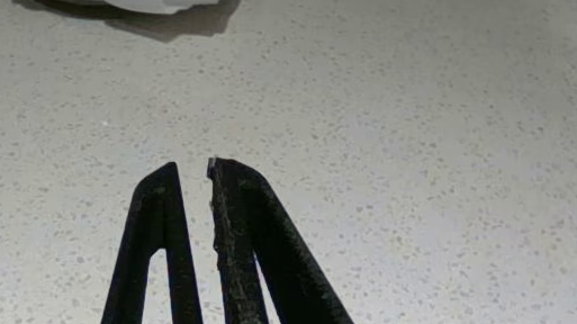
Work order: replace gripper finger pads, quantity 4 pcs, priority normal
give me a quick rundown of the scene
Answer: A black gripper reaches in from the bottom over a pale, speckled surface. Most of the surface is empty. Part of a white object with a dark shadow or edge beneath it shows at the top left.
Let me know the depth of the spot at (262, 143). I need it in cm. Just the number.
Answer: 43.1
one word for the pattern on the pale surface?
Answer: Speckled
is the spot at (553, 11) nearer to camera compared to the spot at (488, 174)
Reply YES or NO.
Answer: NO
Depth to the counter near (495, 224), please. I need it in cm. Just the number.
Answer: 40.7
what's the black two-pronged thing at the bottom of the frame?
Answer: It looks like the robot's or hand-held gripper, with its two fingers pointing into the scene.
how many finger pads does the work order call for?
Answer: The work order calls for 4 pcs.
